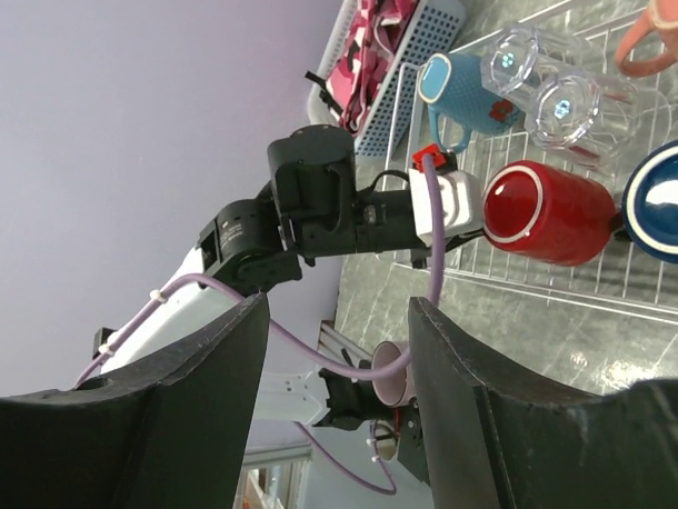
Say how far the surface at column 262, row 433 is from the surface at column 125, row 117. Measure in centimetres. 69.1 cm.
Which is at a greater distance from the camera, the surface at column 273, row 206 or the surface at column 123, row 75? The surface at column 123, row 75.
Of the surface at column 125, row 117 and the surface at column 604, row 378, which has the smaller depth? The surface at column 604, row 378.
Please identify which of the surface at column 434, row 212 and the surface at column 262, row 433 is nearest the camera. The surface at column 434, row 212.
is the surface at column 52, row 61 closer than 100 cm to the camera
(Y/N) Y.
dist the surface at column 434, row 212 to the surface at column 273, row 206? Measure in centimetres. 17.3 cm.
